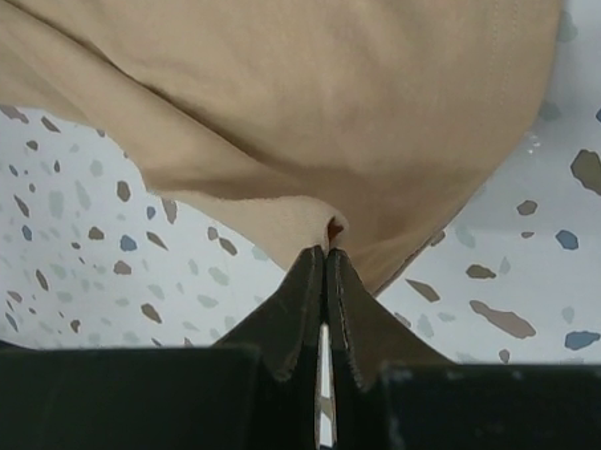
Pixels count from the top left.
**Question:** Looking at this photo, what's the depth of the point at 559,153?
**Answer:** Around 19.5 centimetres.

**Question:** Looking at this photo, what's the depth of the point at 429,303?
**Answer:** Around 25.8 centimetres.

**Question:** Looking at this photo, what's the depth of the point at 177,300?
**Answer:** Around 36.7 centimetres.

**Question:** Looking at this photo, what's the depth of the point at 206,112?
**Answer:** Around 27.4 centimetres.

